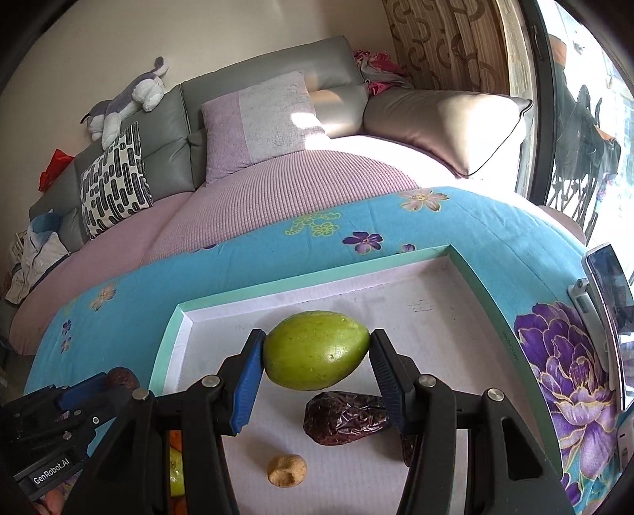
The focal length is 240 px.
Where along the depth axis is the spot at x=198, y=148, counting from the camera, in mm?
803 mm
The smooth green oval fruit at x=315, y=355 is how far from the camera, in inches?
3.9 in
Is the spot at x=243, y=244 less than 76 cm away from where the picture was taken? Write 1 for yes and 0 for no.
1
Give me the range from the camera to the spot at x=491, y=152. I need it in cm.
36.5 cm
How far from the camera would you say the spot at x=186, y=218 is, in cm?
50.7 cm
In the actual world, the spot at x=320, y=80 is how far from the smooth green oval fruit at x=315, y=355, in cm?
105.4 cm
